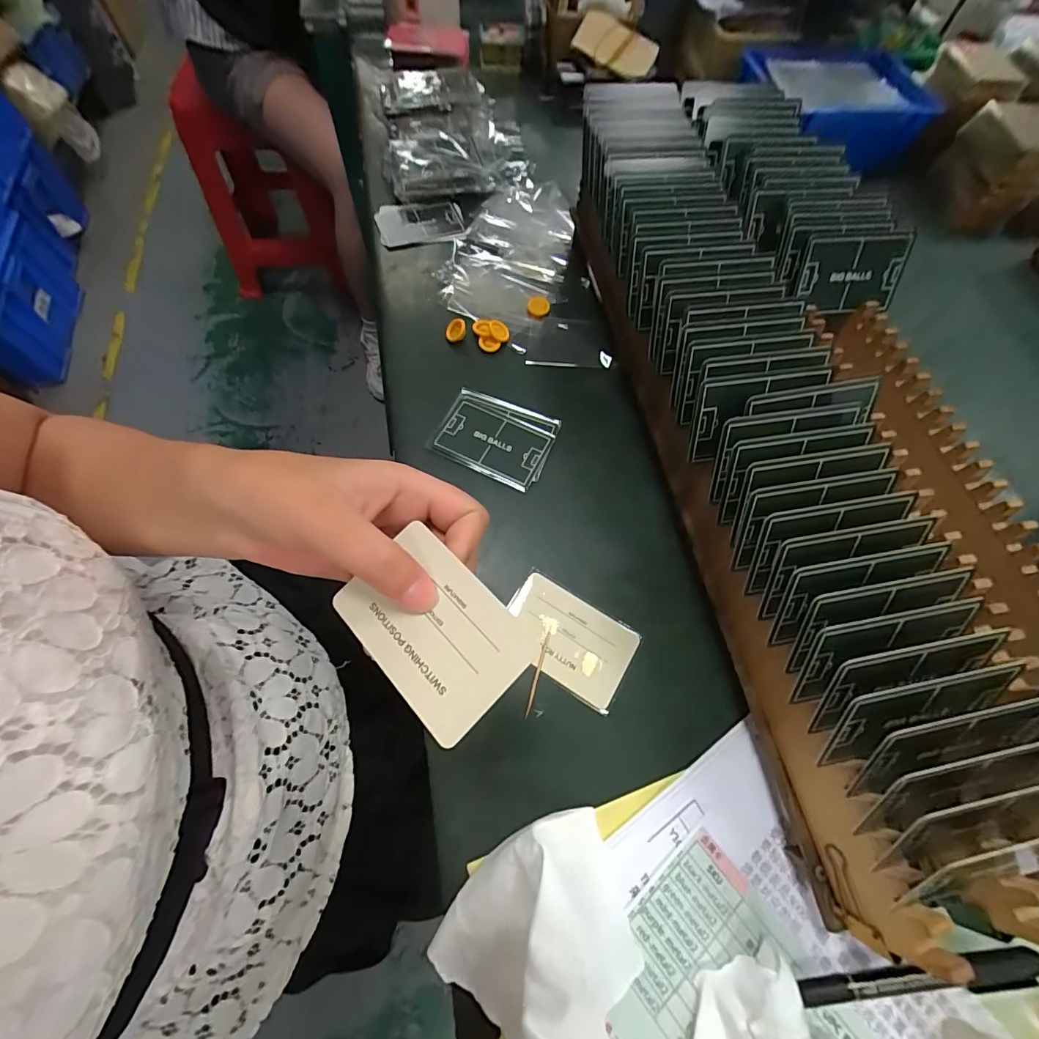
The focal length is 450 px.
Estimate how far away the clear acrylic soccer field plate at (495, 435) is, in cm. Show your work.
Edges: (445, 416), (546, 461)
Actual span ≈ 8.8 cm
Apparent span = sqrt((546 - 445)^2 + (461 - 416)^2) = 111 px
Depth = focal length * actual span / apparent span = 450 * 8.8 / 111 = 35.7 cm
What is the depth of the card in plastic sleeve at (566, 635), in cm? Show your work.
Edges: (507, 606), (623, 677)
Actual span ≈ 9.0 cm
Apparent span = sqrt((623 - 507)^2 + (677 - 606)^2) = 136 px
Depth = focal length * actual span / apparent span = 450 * 9.0 / 136 = 29.8 cm
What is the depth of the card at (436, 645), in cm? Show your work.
Edges: (352, 580), (486, 714)
Actual span ≈ 8.0 cm
Apparent span = sqrt((486 - 352)^2 + (714 - 580)^2) = 190 px
Depth = focal length * actual span / apparent span = 450 * 8.0 / 190 = 18.9 cm
